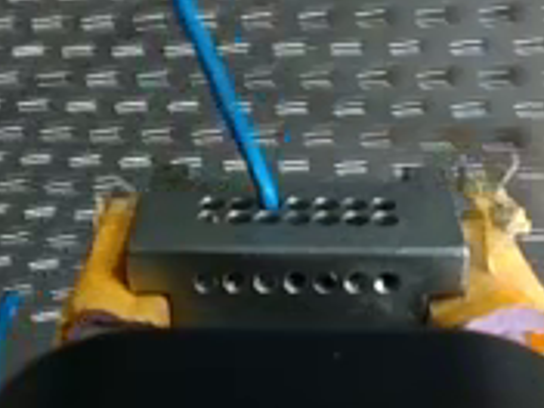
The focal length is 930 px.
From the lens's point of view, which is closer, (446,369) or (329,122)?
(446,369)

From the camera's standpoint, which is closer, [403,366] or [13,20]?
[403,366]

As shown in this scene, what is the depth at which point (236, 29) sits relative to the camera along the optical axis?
13.34 inches

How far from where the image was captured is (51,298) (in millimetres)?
376

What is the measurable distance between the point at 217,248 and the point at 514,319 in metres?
0.039

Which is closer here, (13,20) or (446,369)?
(446,369)

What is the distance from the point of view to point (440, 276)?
0.119m

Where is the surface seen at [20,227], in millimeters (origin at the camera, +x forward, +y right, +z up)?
(376, -101, -9)

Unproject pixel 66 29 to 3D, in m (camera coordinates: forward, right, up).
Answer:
(0.358, -0.079, 0.067)

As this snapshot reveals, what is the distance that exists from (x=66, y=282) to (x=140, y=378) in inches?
11.69

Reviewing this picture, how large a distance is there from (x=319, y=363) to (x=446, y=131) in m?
0.243

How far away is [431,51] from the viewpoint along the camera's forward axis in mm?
319

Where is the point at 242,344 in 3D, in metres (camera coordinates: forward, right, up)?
(0.090, -0.003, -0.014)

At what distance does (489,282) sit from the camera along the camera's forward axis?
121mm

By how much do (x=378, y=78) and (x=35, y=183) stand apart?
143 mm

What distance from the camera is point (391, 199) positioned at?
0.128 meters

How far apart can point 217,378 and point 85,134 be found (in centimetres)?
28.8

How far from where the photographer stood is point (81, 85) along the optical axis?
360 mm

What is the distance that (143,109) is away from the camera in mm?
353

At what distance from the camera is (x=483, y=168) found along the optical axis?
0.319 metres

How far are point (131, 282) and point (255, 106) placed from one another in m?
0.222
